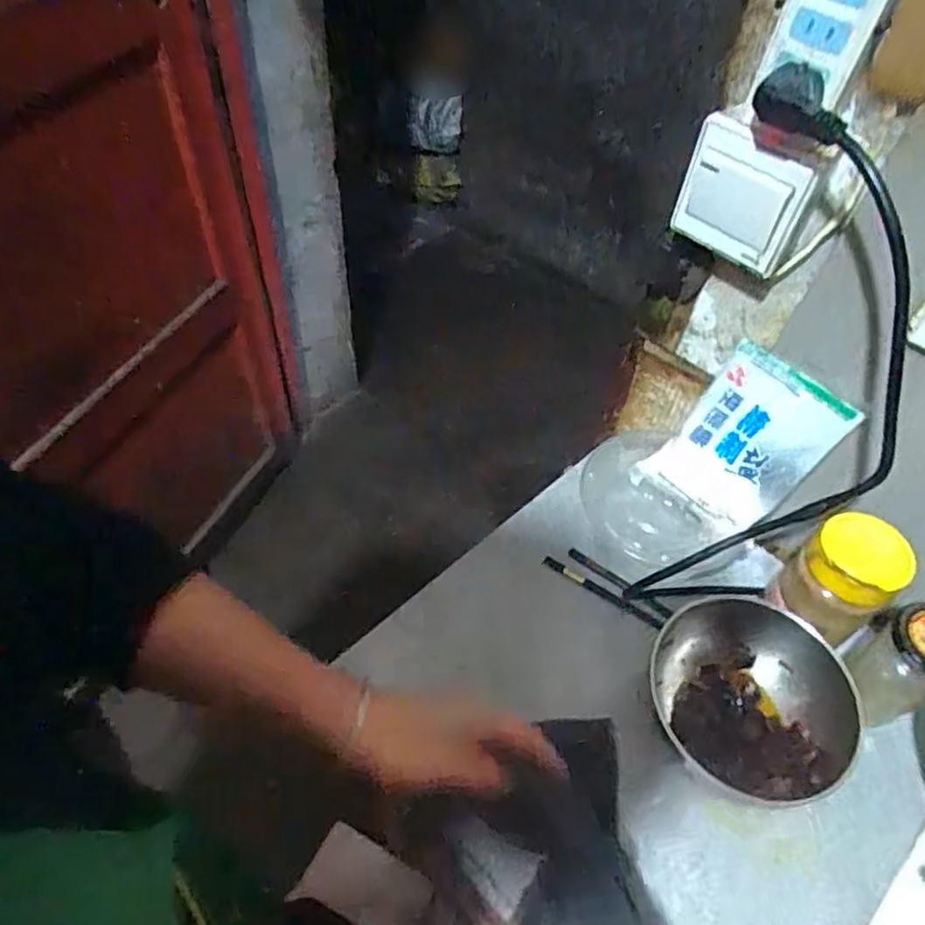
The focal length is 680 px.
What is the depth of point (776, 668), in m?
0.481
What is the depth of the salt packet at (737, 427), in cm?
55.7
